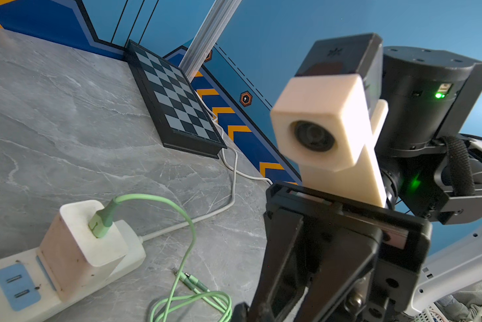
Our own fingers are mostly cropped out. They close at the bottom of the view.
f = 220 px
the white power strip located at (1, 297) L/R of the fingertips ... left
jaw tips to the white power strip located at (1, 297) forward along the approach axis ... 46 millimeters
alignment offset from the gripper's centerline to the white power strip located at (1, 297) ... 180 millimeters to the left / 48 millimeters down
